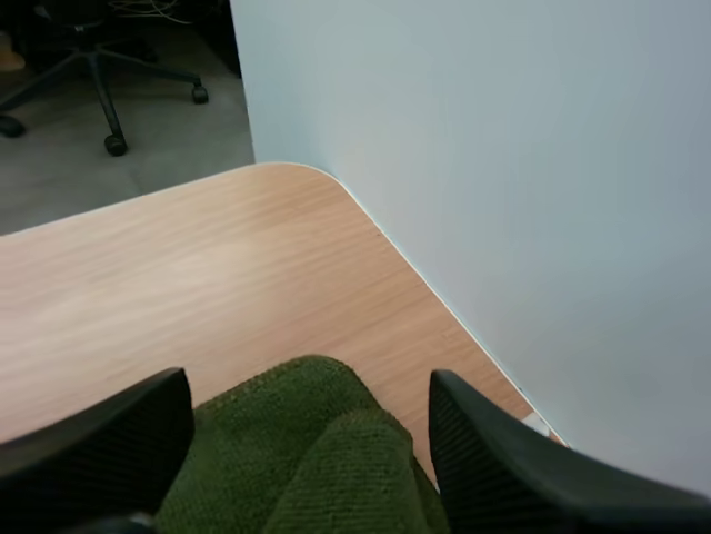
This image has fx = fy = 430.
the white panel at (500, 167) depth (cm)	15.4
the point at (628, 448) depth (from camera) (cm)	15.2
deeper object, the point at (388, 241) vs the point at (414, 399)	point at (388, 241)
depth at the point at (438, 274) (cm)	22.0
